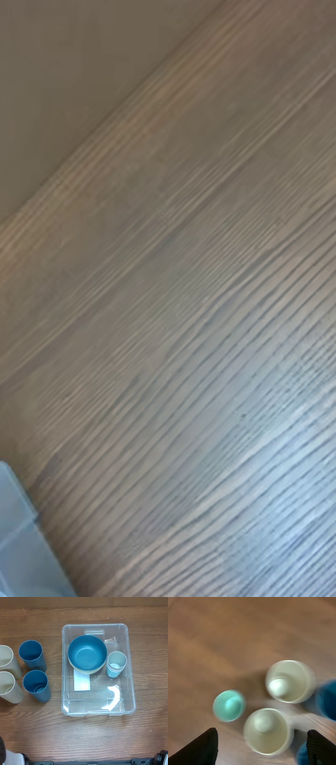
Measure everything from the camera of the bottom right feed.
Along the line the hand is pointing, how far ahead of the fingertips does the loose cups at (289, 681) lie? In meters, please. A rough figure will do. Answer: approximately 0.34 meters
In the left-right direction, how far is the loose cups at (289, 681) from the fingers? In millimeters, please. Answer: 75 millimeters to the right
